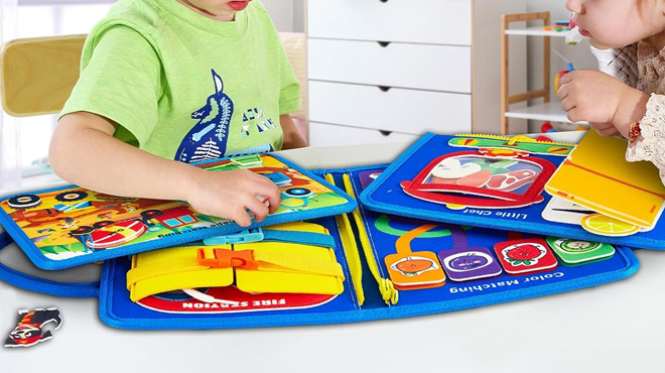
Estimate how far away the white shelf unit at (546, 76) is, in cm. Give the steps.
Edges: (508, 13), (508, 133)
Real size ≈ 38.0 cm
Size in the image = 133 - 13 = 120 px
Focal length ≈ 770 px
Depth = focal length · real size / size in the image = 770 · 38.0 / 120 = 243.8 cm
